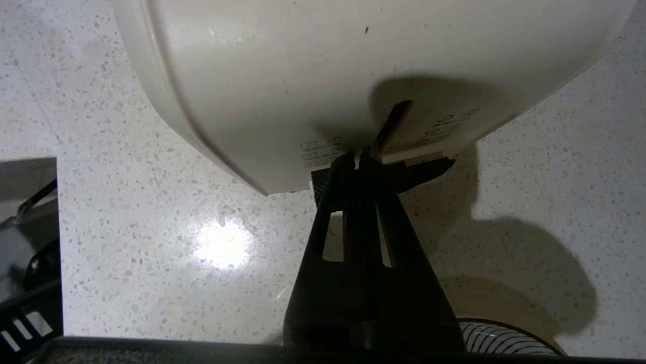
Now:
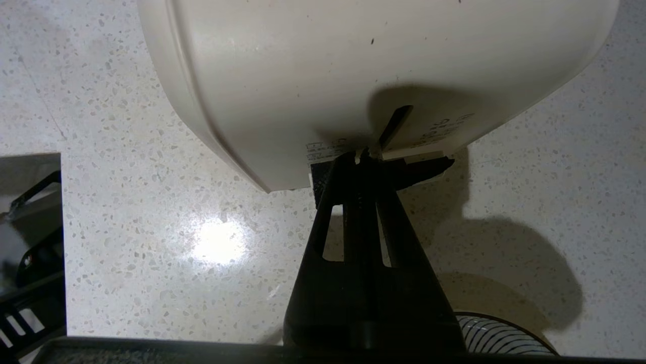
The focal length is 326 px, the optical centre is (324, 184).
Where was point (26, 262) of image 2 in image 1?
[33, 265]
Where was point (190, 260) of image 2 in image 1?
[188, 265]
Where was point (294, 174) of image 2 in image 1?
[291, 175]
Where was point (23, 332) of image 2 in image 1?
[30, 336]
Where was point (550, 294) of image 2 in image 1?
[562, 298]
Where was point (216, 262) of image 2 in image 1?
[214, 267]
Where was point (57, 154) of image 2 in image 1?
[53, 159]
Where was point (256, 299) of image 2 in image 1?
[255, 305]
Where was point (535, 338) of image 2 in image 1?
[546, 345]
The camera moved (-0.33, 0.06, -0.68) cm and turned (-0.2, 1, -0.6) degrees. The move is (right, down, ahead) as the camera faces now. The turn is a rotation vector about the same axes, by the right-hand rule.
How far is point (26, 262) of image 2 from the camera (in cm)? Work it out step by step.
Match in image 1: (33, 265)
Lens distortion: small
With the camera's turn undone = (33, 265) rotated by (0.2, -1, 0.6) degrees = (22, 262)
Shift in x = 22 − 26 = -4 px, too small to triangulate
Depth by eye ≈ 74.3 cm
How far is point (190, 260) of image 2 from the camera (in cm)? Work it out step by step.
Match in image 1: (188, 265)
Lens distortion: small
With the camera's turn undone = (188, 265) rotated by (0.2, -1, 0.6) degrees = (181, 263)
Shift in x = 181 − 190 = -9 px, too small to triangulate
Depth by eye ≈ 22.3 cm
